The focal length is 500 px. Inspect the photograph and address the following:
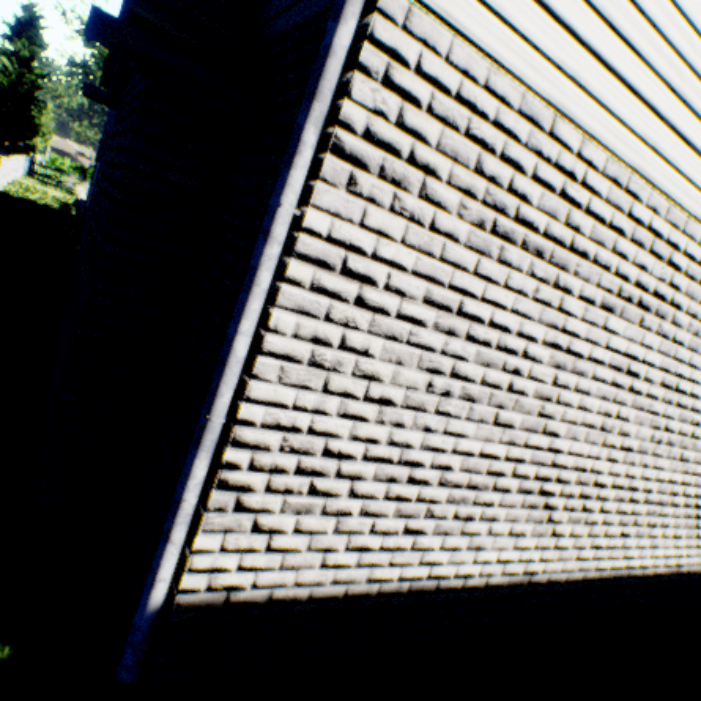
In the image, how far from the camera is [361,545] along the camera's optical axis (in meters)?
3.02

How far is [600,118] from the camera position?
111 inches

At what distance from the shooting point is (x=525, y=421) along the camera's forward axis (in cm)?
336

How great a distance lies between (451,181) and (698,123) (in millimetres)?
1985

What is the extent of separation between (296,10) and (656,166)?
239 cm

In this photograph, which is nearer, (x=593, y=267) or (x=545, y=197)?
(x=545, y=197)

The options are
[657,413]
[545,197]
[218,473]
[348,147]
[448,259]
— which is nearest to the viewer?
[348,147]

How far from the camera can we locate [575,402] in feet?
11.7

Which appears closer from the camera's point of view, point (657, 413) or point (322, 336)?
point (322, 336)

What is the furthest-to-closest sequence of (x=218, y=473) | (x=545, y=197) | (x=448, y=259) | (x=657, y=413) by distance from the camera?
(x=657, y=413) > (x=545, y=197) > (x=448, y=259) > (x=218, y=473)

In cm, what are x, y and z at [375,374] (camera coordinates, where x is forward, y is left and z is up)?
(265, -13, -13)

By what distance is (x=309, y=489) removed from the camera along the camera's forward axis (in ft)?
8.84

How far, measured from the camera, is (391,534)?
311cm

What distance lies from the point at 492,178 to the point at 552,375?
143cm

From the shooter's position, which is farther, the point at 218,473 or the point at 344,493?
the point at 344,493

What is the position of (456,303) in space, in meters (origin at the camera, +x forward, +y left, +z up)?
(2.75, -0.58, 0.26)

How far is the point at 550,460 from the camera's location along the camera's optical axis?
3645mm

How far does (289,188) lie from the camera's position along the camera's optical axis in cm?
218

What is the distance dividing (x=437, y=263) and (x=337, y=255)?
578 mm

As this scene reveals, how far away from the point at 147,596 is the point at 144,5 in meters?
3.13

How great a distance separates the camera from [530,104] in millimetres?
2559

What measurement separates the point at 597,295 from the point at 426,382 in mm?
1393

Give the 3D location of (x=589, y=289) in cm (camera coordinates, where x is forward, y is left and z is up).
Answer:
(324, -155, 40)
